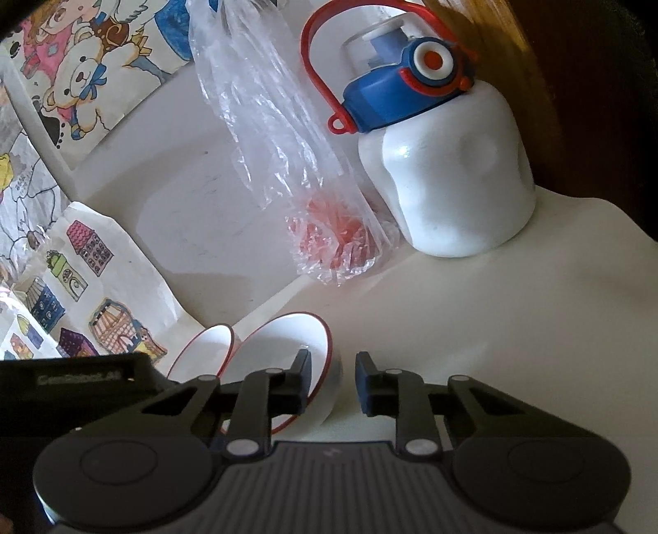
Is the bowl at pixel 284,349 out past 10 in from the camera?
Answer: no
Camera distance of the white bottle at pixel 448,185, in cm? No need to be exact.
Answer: Roughly 15 cm.
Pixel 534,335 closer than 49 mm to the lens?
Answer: no
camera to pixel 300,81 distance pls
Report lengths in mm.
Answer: Depth: 138 mm.
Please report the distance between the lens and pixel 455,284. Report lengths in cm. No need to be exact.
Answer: 18 cm.
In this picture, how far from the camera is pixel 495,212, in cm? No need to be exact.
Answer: Its depth is about 16 cm.
